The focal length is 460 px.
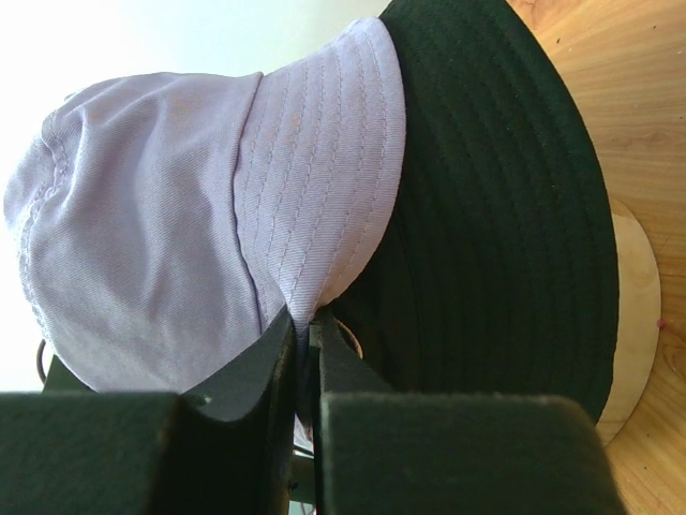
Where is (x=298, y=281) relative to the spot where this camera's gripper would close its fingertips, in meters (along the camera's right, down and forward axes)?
(-0.001, -0.012, -0.018)

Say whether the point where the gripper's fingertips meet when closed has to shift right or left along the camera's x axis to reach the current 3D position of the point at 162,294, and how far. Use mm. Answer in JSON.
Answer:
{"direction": "left", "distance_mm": 47}

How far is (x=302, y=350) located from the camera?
11.1 cm

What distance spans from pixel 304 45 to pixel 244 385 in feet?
2.697

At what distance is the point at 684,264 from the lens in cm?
18.9

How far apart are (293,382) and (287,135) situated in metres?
0.078

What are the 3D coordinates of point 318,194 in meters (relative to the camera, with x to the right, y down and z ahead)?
(-0.007, -0.018, 0.134)

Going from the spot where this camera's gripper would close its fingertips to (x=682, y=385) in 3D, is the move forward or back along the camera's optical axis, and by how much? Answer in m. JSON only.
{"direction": "forward", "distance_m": 0.029}

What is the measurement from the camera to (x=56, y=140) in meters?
0.157

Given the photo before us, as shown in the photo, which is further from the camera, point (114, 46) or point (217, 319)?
point (114, 46)

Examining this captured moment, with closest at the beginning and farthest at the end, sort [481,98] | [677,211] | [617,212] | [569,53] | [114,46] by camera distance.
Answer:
[481,98] → [677,211] → [617,212] → [569,53] → [114,46]

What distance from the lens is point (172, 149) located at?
0.151 meters

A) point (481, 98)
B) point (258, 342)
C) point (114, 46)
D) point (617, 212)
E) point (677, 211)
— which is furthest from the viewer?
point (114, 46)

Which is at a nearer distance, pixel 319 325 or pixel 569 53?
pixel 319 325

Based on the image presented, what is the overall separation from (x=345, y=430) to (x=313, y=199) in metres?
0.106

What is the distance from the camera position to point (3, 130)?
79.5cm

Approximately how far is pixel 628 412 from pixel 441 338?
111mm

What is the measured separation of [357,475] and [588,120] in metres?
0.299

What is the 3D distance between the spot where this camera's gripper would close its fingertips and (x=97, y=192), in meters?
0.082

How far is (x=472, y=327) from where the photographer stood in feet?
0.474

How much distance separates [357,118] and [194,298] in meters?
0.076

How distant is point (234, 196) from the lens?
0.145 m

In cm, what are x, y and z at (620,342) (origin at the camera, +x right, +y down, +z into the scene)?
(11.7, 3.6, 19.8)

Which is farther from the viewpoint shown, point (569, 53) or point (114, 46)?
point (114, 46)

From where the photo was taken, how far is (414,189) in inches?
5.49

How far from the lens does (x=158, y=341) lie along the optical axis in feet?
0.489

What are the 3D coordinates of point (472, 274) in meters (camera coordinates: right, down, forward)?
(0.039, 0.005, 0.141)
